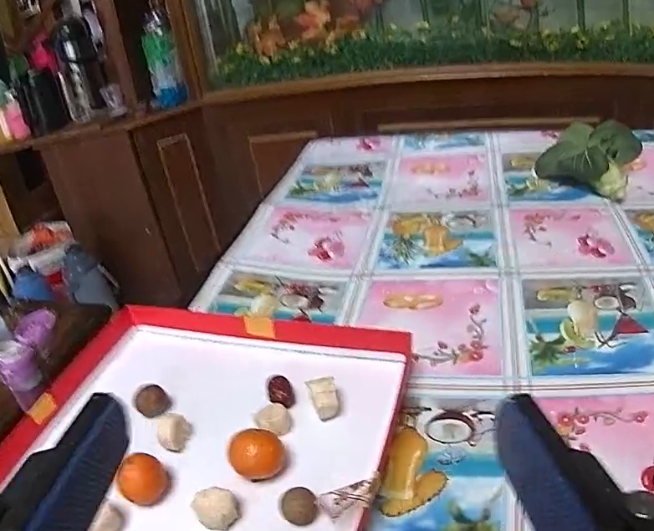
Q1. Is the spot at pixel (263, 367) or is the spot at pixel (508, 528) the farther one from the camera?
A1. the spot at pixel (263, 367)

Q2. In this picture, how far from the camera is the spot at pixel (49, 132)?
A2. 1.58 m

Q3. Please tell me the depth of the spot at pixel (237, 191) as seen from the camera.
A3. 1.71 m

Q4. Tell me if the spot at pixel (186, 53) is nearer to the camera than 4 m.
A4. yes

Q5. What depth does the camera see the spot at pixel (170, 144) at?
A5. 1.57 m

